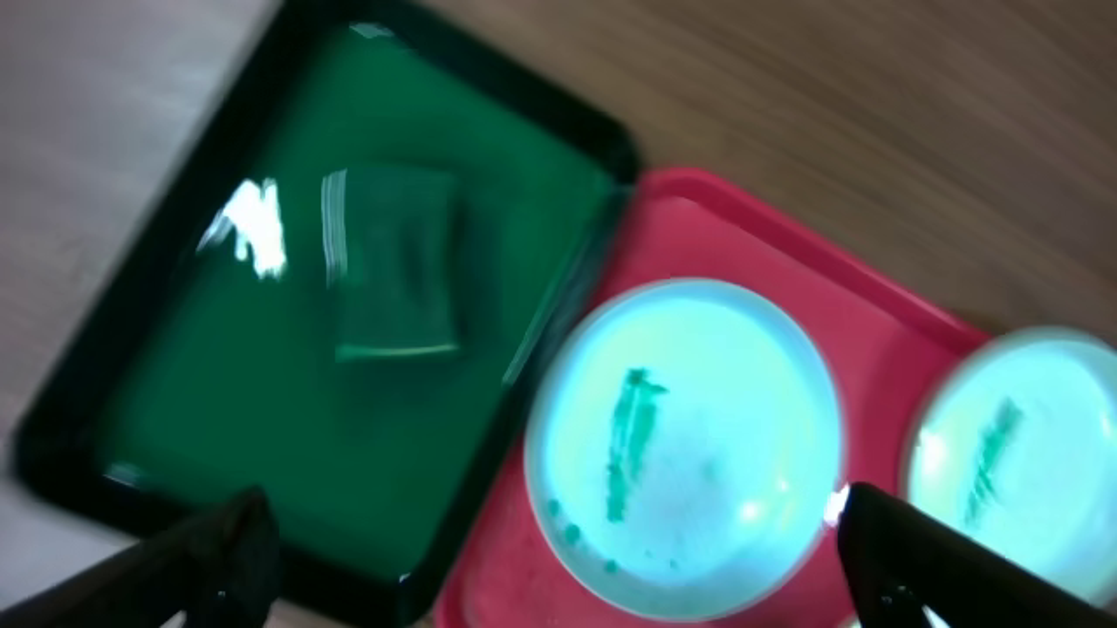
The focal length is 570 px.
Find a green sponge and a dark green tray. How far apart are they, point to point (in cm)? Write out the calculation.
Green sponge: pixel (390, 203), depth ≈ 27.3 cm
Dark green tray: pixel (199, 403), depth ≈ 27.0 cm
Difference across the image ≈ 13.3 cm
Depth difference = 27.3 - 27.0 = 0.3 cm
Distance = √(difference across the image² + depth difference²) = √(13.3² + 0.3²) = 13.3 cm
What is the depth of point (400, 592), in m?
0.28
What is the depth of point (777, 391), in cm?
33.5
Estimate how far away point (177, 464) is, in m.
0.27
